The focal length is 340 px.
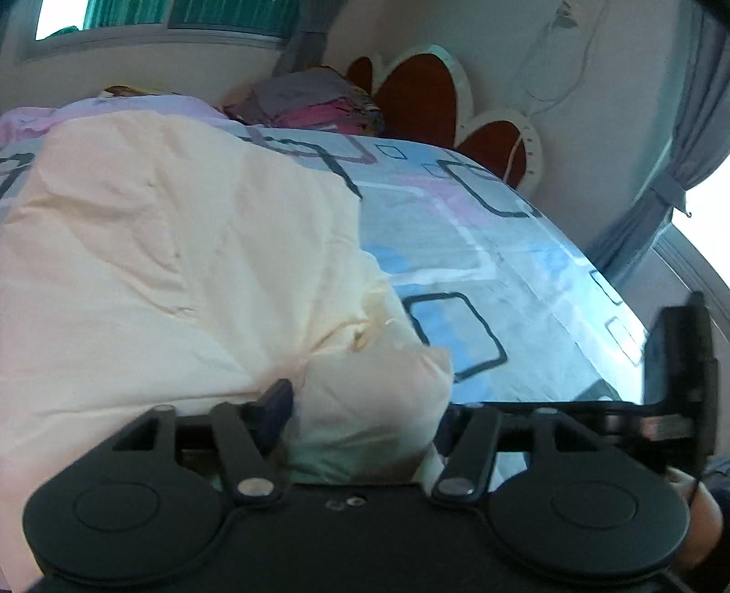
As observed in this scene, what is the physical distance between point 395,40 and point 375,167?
1496mm

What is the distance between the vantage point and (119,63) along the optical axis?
3.549 feet

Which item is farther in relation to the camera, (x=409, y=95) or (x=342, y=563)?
(x=409, y=95)

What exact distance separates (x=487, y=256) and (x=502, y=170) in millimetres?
814

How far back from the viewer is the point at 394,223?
18.67 inches

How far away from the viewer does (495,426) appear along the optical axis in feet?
0.28

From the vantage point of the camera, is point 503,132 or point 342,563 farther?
point 503,132

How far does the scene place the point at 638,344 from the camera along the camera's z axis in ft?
1.76

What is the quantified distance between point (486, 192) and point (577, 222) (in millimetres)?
496

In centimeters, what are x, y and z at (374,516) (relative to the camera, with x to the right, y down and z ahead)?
(0.3, 3.7, 5.3)

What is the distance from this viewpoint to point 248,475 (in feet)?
0.20

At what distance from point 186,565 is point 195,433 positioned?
4.8cm

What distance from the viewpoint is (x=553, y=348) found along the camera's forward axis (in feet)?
1.29

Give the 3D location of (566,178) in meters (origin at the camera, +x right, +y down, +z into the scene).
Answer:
(0.727, -0.457, 0.973)

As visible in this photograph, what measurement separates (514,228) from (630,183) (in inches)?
24.68

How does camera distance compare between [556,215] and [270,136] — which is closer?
[270,136]

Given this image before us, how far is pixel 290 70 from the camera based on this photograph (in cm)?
158.7

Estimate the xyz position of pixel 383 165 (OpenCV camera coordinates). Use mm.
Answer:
(50, -291, 652)

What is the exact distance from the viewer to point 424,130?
1.38 m

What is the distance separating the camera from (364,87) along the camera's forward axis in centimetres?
166.1

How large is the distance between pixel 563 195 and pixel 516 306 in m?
0.85

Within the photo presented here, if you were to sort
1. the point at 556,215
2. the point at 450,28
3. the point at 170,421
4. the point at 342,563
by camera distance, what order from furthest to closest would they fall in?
the point at 450,28 → the point at 556,215 → the point at 170,421 → the point at 342,563

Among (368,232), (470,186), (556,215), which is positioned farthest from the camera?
(556,215)
